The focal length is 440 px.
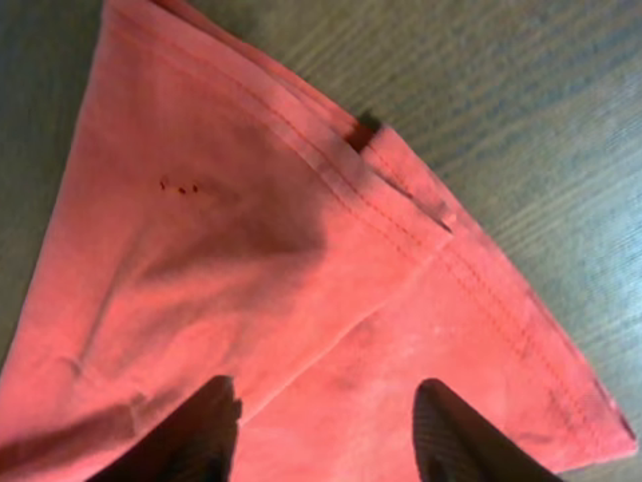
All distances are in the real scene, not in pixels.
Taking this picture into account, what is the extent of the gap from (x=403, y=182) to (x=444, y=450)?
93 millimetres

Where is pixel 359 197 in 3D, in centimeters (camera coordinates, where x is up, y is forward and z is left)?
(1.5, 15.5, -1.4)

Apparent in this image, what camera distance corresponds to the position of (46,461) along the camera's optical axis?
252mm

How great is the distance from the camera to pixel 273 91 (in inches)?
6.04

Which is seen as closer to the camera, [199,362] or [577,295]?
[577,295]

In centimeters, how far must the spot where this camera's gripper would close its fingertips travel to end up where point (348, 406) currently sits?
9.8

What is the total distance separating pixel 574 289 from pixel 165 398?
18.6 centimetres

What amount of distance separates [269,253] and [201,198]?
35mm

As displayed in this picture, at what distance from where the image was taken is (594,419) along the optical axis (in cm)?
15.8

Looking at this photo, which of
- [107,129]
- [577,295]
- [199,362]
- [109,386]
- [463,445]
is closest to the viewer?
[463,445]

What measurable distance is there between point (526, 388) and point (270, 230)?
0.115 metres

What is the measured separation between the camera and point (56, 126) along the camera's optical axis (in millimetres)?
184

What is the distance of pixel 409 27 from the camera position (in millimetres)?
137

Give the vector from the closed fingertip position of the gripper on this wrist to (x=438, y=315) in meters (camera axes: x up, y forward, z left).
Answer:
(0.006, 0.069, -0.044)

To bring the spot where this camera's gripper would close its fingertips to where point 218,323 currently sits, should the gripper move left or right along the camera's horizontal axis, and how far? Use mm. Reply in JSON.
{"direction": "left", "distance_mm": 45}

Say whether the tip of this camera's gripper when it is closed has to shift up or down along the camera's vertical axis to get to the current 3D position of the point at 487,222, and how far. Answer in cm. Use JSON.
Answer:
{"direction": "up", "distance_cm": 4.1}

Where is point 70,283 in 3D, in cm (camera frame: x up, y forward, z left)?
(-2.0, 20.9, 12.1)

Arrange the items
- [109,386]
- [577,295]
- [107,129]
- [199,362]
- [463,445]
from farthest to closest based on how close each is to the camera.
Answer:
[109,386]
[199,362]
[107,129]
[577,295]
[463,445]

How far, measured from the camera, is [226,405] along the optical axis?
0.295ft

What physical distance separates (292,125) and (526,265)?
9.7 cm

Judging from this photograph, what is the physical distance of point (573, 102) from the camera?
132mm

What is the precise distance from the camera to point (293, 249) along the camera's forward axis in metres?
0.170

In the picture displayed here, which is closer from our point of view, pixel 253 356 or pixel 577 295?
pixel 577 295

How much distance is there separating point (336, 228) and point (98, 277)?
12.0 centimetres

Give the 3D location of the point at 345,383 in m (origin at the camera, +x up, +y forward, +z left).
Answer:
(-0.060, 0.182, -0.010)

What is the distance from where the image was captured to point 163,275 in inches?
7.54
